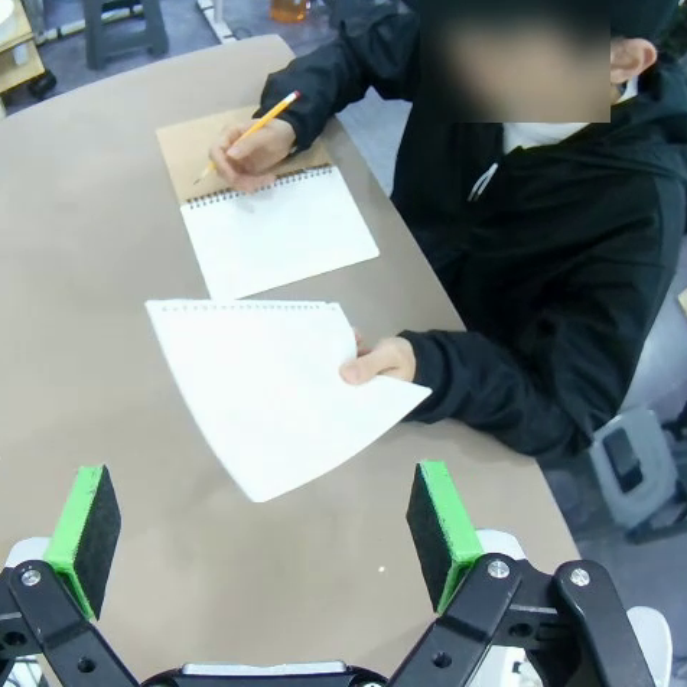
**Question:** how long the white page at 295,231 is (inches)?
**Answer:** I make the white page at 295,231 about 8.1 in.

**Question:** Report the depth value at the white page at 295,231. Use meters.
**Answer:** The white page at 295,231 sits about 0.617 m away.

